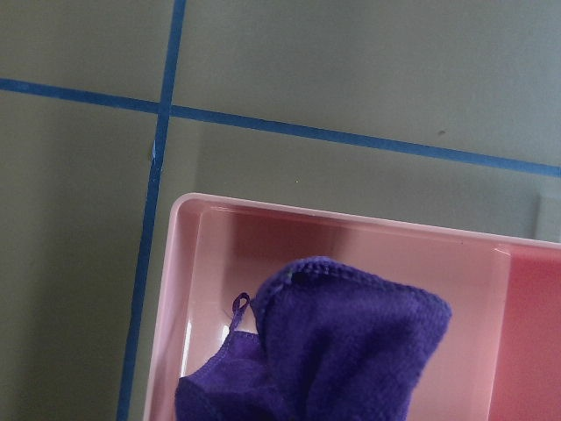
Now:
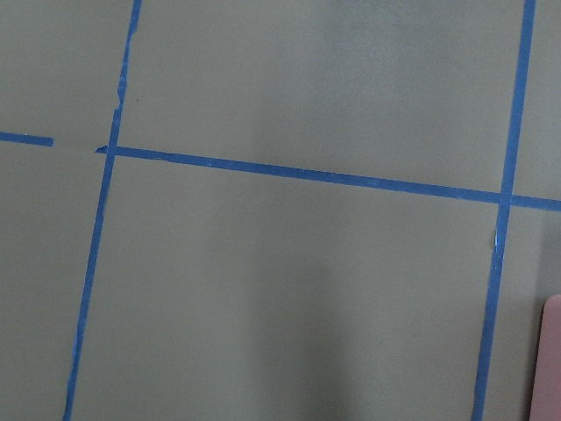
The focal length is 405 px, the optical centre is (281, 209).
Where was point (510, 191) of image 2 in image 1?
[169, 101]
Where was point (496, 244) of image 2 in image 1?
[155, 154]
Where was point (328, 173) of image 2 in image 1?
out of view
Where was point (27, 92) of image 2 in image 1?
out of view
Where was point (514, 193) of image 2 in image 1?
[172, 103]
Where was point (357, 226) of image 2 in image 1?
[8, 136]
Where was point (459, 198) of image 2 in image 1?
[119, 107]
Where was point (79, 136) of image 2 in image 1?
out of view
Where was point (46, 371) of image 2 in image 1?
out of view
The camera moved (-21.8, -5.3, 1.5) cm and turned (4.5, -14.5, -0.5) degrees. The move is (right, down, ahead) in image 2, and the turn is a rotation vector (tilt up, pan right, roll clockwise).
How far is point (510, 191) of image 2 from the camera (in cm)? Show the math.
Match in image 1: (169, 101)
Lens distortion: small
Without the rotation = (169, 101) rotated by (-4.5, 14.5, 0.5) degrees = (276, 137)
Disparity in x = 276 - 510 = -234 px
Pixels from centre = 276 - 281 = -5 px
Depth = (focal length * move right - pixels from centre * move ahead) / disparity = (405 * (-21.8) - (-5) * 1.5) / (-234) = (-8829 - (-7.5)) / (-234) = -8821.5 / (-234) = 37.7 cm
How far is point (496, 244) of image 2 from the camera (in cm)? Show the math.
Match in image 1: (155, 154)
Lens distortion: small
Without the rotation = (155, 154) rotated by (-4.5, 14.5, 0.5) degrees = (262, 187)
Disparity in x = 262 - 496 = -234 px
Pixels from centre = 262 - 281 = -19 px
Depth = (focal length * move right - pixels from centre * move ahead) / disparity = (405 * (-21.8) - (-19) * 1.5) / (-234) = (-8829 - (-28.5)) / (-234) = -8800.5 / (-234) = 37.6 cm
